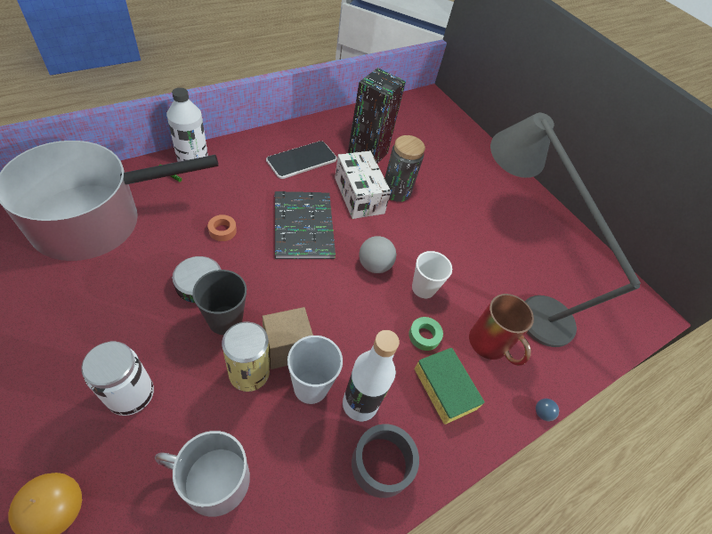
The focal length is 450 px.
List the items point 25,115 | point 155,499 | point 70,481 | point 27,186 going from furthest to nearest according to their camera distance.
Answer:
1. point 25,115
2. point 27,186
3. point 155,499
4. point 70,481

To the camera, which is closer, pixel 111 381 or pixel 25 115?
pixel 111 381

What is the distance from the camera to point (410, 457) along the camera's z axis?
26.83 inches

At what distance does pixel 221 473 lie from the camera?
2.171ft

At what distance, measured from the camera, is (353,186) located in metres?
0.950

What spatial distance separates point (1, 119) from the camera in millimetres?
2036

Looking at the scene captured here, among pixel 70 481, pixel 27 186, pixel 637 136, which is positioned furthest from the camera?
pixel 637 136

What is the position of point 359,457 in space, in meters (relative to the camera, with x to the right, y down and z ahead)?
(0.005, 0.276, 0.659)

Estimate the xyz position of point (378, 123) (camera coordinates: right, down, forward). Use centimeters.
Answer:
(5.0, -31.4, 99.3)

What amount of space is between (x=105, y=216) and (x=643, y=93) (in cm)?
102.4

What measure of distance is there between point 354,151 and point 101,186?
1.827 feet

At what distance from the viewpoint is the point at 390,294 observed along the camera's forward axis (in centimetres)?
89.1

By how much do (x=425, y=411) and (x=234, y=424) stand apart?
0.312 m

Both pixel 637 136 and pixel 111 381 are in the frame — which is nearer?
pixel 111 381

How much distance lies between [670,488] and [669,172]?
1.171 m

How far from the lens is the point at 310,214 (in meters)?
0.967

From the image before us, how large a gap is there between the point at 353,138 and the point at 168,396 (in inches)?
26.67

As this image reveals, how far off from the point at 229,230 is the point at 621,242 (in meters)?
0.857

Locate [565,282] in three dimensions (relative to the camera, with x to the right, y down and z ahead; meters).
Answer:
(0.448, 0.033, 0.971)

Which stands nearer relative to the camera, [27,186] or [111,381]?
[111,381]

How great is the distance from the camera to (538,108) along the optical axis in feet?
3.545

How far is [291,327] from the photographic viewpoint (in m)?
0.729

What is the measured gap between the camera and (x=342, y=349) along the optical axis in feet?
2.650
